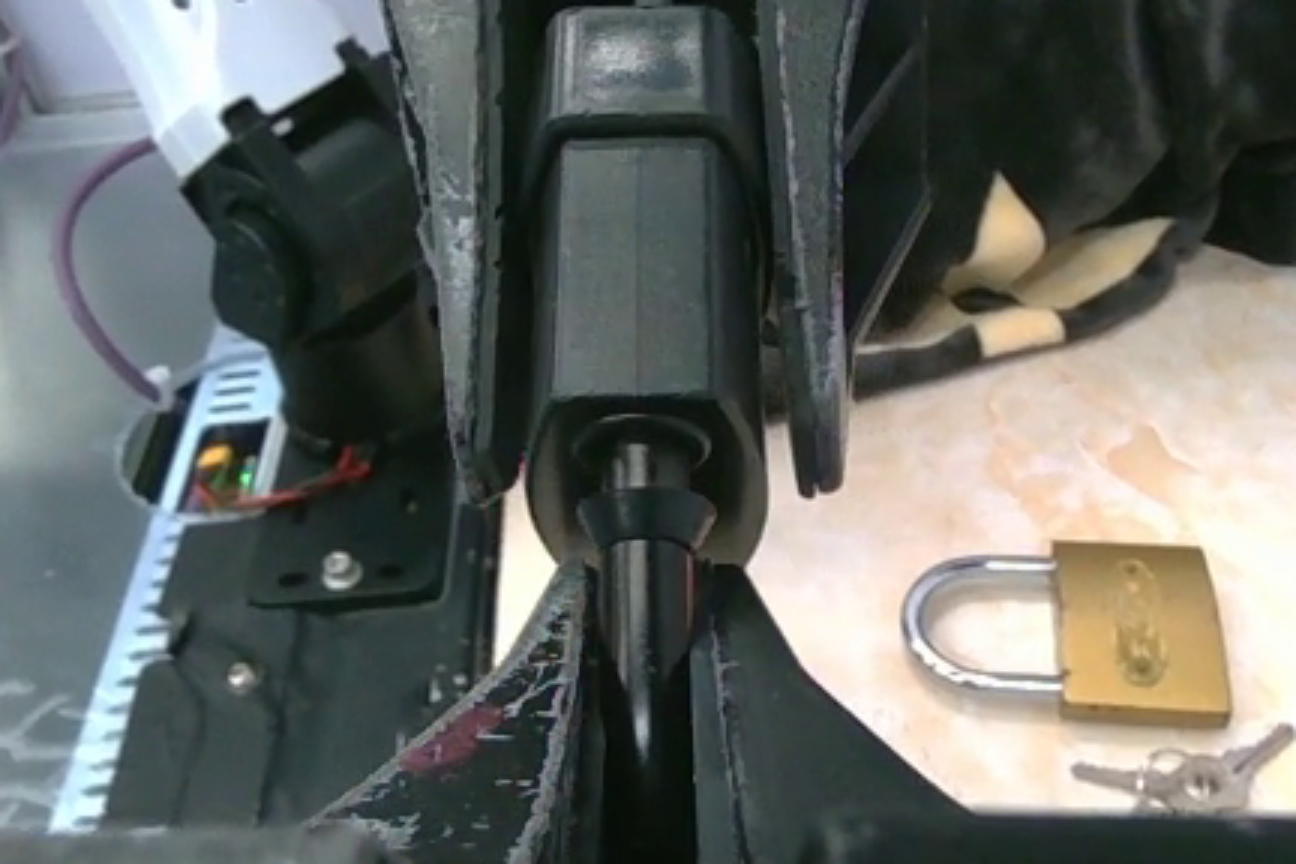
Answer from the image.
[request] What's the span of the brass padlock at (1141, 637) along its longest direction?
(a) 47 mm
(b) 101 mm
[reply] (b) 101 mm
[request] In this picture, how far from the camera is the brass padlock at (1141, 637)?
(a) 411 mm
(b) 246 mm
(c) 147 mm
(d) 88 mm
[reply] (a) 411 mm
